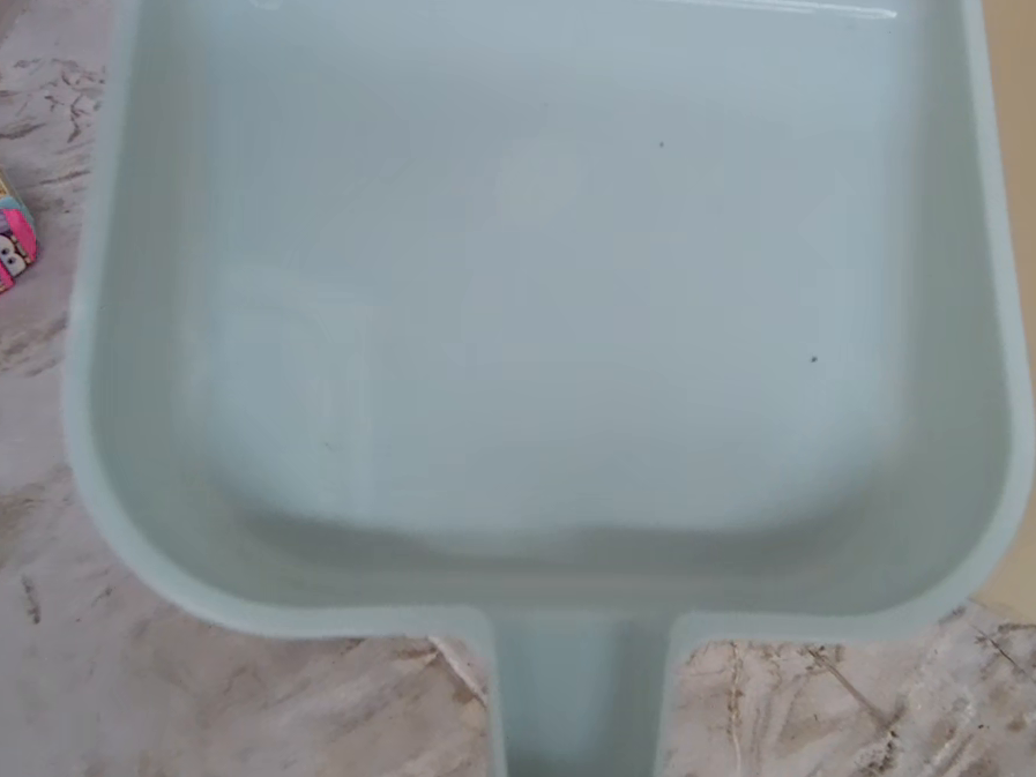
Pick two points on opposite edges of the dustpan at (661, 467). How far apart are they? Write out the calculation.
Actual span ≈ 11.5 cm
Edges: (65, 388), (1021, 516)
Span in the image = √((1021 − 65)² + (516 − 388)²) = 965 px
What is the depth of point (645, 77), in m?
0.127
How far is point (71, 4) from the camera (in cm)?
40.0
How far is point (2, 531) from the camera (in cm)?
27.9
